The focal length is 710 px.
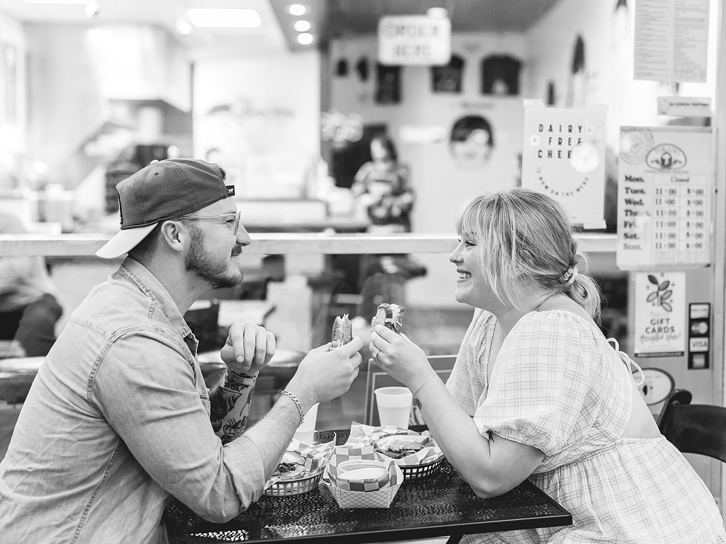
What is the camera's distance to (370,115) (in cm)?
874

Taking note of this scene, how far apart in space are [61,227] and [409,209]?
13.2 feet

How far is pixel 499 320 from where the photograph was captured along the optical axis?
183 centimetres

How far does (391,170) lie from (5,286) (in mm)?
6120

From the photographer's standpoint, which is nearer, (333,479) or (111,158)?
(333,479)

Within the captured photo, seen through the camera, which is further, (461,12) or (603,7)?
(461,12)

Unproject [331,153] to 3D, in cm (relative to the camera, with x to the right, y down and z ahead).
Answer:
(-38, -144, 855)

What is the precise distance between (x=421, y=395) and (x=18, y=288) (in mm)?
1995

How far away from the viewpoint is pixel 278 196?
7483 mm

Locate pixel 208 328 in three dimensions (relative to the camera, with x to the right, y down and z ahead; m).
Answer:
(-0.58, 0.21, 2.67)

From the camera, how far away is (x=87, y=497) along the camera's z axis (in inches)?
54.2

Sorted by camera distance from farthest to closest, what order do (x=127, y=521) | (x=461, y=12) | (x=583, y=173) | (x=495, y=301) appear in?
(x=461, y=12)
(x=583, y=173)
(x=495, y=301)
(x=127, y=521)

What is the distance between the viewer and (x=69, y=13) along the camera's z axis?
7.37 m

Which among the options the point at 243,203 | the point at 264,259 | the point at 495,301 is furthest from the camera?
the point at 243,203

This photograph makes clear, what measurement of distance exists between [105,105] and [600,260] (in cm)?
647

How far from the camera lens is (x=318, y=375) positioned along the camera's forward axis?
1.56m

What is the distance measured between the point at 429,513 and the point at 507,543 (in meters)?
0.36

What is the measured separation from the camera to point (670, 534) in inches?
62.4

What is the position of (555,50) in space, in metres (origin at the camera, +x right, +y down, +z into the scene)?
(1.84, -2.11, 6.69)

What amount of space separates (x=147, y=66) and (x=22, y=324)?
17.0 feet

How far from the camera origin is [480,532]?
1.40 meters

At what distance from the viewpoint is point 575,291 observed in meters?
1.79

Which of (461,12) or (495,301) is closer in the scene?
(495,301)
